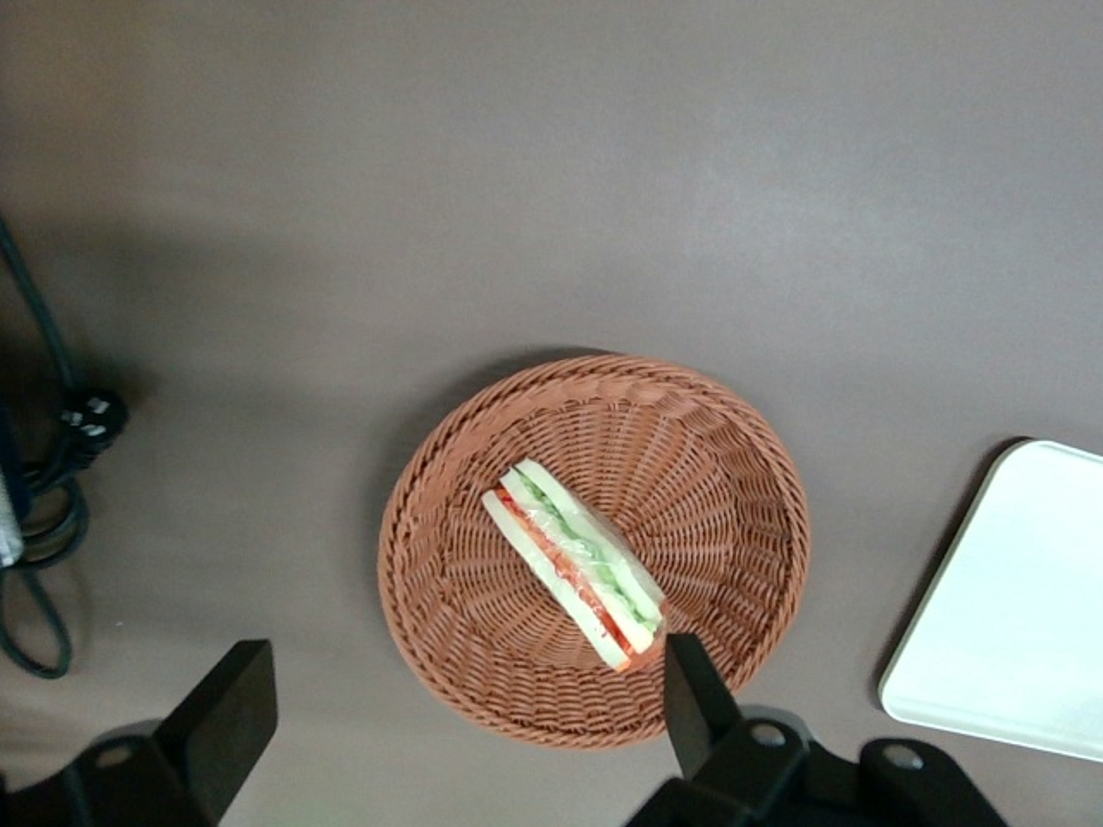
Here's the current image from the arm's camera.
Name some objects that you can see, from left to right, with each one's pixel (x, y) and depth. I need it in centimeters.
black power cable: [92, 419]; 40.4 cm
sandwich: [583, 560]; 40.8 cm
brown wicker basket: [700, 486]; 48.4 cm
white tray: [1005, 643]; 56.8 cm

